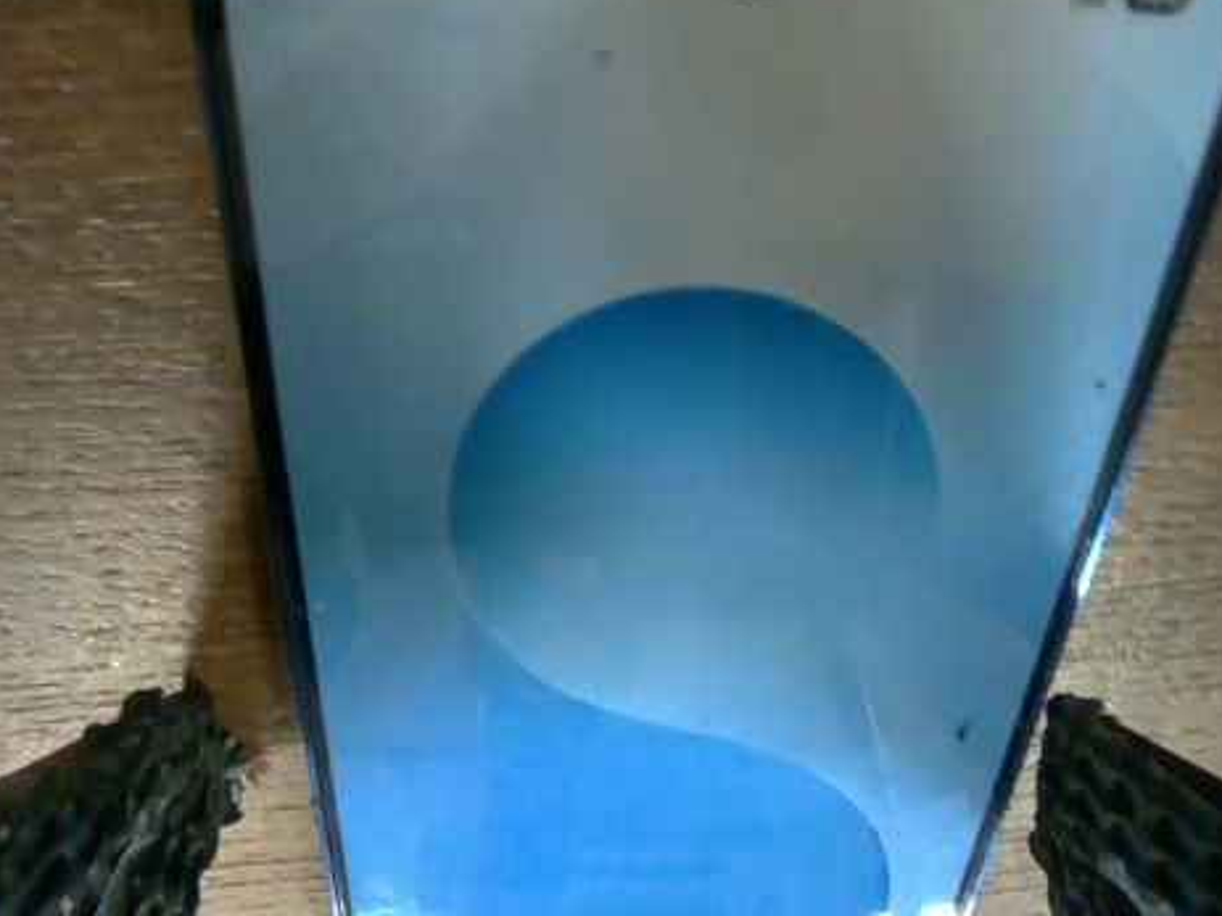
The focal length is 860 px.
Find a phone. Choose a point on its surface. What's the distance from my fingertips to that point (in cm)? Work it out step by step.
Where the fingertips would meet: at (640, 746), depth ≈ 9.5 cm
Phone: at (713, 241), depth ≈ 7.0 cm
Forward = object depth - fingertip depth = 7.0 - 9.5 = -2.5 cm
Right of the fingertips ≈ 0.6 cm
Down from the fingertips ≈ -5.0 cm
Straight-line distance = sqrt(forward^2 + right^2 + down^2) = sqrt((-2.5)^2 + 0.6^2 + (-5.0)^2) = 5.6 cm
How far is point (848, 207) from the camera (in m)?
0.070
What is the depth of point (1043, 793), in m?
0.098
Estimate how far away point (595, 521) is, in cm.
8.1
